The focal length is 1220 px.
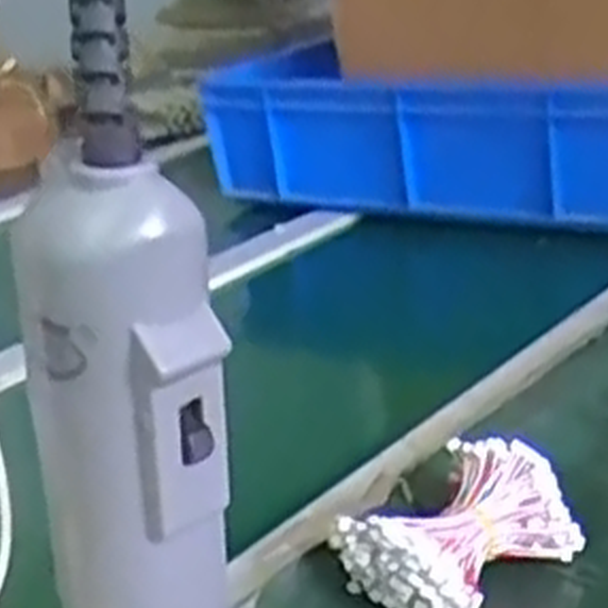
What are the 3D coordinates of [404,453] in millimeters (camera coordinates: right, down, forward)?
(57, 84, 682)

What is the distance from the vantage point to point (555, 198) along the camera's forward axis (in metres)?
1.005

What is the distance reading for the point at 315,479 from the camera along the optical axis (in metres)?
1.322

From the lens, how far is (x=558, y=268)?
3.474 feet

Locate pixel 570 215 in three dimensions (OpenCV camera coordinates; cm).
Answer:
(22.0, -7.3, 100.1)

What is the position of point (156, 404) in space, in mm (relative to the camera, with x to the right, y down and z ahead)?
(-26, 18, 222)

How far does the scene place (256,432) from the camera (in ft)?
4.261

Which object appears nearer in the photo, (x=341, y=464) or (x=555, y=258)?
(x=555, y=258)

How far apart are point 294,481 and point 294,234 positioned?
0.323 meters

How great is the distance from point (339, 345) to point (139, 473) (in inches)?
39.69

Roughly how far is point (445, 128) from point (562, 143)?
0.363ft

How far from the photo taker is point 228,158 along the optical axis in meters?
1.196

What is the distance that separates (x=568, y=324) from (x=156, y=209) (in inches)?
25.06

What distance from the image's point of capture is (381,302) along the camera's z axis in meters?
1.185

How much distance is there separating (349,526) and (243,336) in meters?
0.732

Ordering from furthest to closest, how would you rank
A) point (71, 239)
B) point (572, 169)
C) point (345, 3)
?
point (345, 3) → point (572, 169) → point (71, 239)

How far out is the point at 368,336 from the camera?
3.996 feet

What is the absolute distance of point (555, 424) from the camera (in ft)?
2.178

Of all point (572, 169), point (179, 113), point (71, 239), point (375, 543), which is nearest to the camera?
point (71, 239)

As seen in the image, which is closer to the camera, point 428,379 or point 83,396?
point 83,396

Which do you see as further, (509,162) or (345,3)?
(345,3)

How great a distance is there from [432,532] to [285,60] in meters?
0.759

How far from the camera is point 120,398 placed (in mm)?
223
